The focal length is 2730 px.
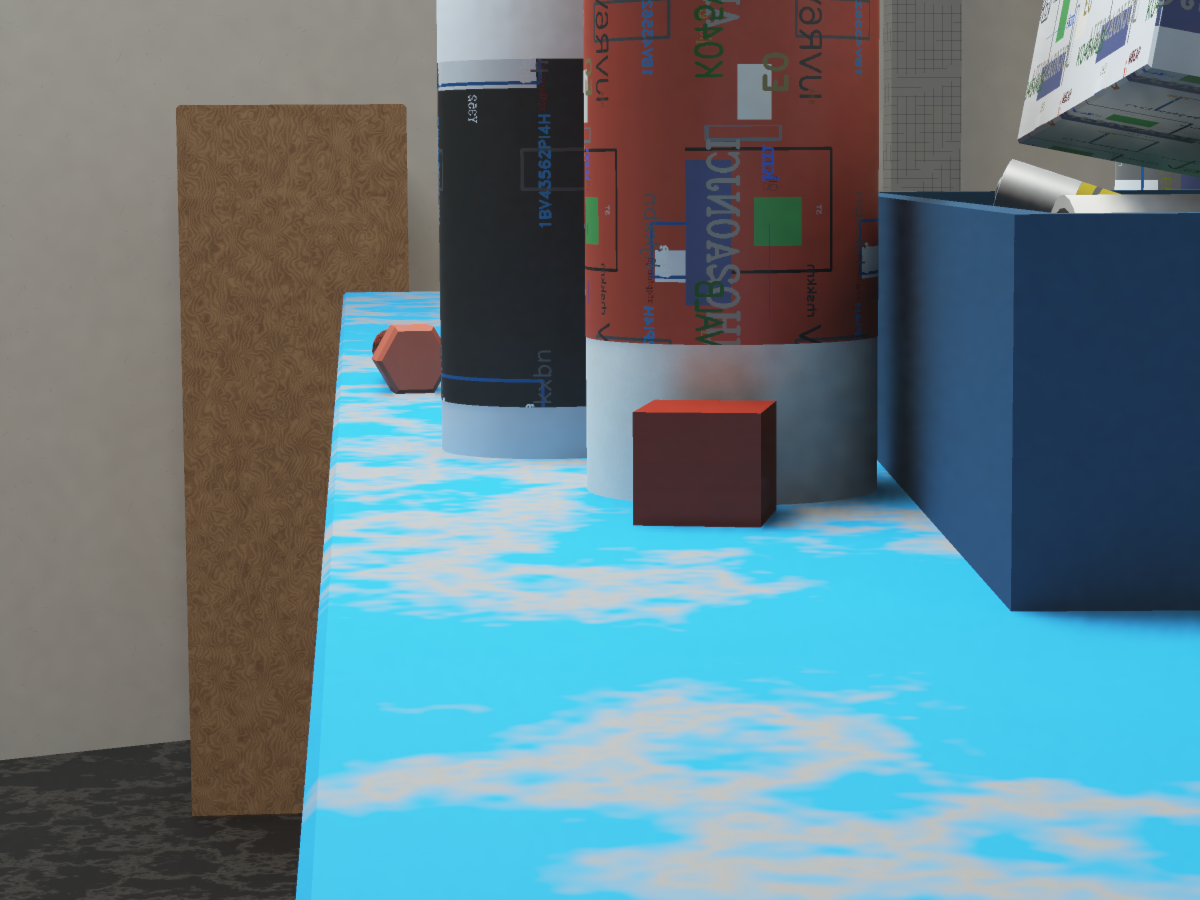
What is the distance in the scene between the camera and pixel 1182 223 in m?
0.510

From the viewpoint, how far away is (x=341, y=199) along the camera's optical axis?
3.588 meters

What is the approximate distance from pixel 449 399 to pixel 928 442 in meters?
0.196

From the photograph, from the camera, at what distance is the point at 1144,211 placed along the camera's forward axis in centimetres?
61.6

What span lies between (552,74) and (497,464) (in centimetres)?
11.2

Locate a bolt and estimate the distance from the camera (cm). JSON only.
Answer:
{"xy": [409, 358], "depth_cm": 101.3}

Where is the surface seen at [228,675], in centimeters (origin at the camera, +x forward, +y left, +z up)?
(364.0, 49.5, -30.0)

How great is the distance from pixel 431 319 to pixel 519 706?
3.527 feet

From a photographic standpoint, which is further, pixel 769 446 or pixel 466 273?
pixel 466 273

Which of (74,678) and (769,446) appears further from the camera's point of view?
(74,678)

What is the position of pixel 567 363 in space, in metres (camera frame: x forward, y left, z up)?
(0.787, 0.009, 0.025)

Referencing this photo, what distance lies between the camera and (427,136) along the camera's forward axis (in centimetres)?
425.1

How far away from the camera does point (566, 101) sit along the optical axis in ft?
2.555

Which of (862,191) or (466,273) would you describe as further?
(466,273)

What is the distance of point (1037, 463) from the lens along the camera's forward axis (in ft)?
1.689

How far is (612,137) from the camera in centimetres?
68.5

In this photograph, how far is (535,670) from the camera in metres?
0.461

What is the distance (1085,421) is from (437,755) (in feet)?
0.565
